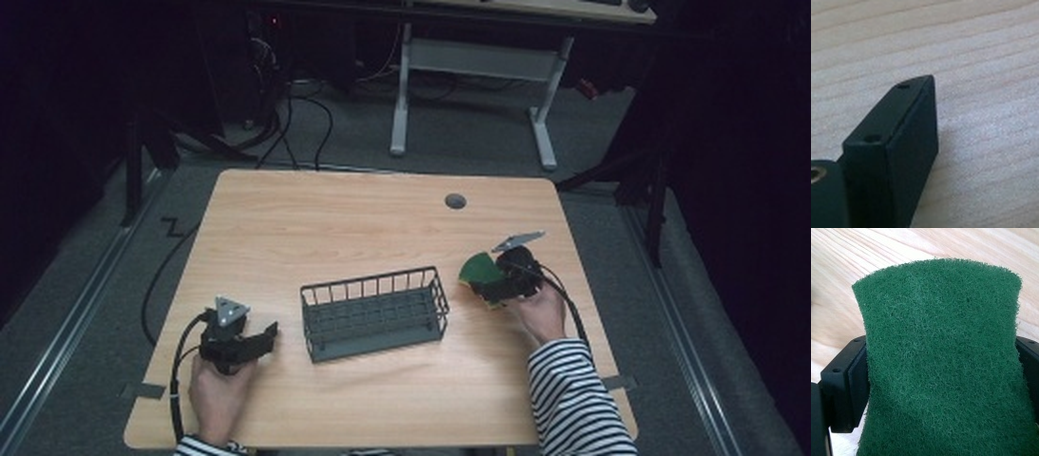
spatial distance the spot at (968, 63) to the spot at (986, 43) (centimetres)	1.0
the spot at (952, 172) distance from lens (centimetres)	10.9
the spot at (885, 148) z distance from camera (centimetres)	6.9
